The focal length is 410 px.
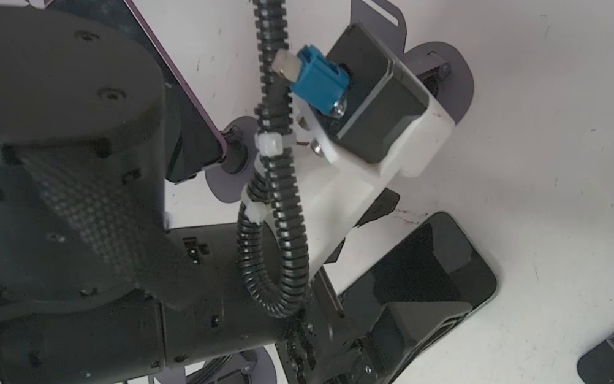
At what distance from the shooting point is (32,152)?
0.087m

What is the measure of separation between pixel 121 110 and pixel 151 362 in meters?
0.095

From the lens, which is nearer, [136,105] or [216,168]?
[136,105]

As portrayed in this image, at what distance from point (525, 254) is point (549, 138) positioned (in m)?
0.079

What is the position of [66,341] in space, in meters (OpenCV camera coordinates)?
(-0.081, 0.048, 0.139)

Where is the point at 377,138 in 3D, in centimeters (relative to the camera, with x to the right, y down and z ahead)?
(2.7, -1.7, 15.3)

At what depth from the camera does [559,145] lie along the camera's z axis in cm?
27.9

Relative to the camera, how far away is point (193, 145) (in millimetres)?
372

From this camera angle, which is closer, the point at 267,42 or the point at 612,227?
the point at 267,42

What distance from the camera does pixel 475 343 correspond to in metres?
0.263

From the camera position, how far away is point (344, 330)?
0.550 feet

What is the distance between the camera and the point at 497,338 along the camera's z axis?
257mm

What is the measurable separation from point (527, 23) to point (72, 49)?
1.054 ft

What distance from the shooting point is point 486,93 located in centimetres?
31.7

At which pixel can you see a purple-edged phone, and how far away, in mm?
(111, 10), 324 mm

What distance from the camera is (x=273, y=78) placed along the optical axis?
4.70 inches

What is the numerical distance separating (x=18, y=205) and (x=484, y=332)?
262mm

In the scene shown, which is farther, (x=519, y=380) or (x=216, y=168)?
(x=216, y=168)
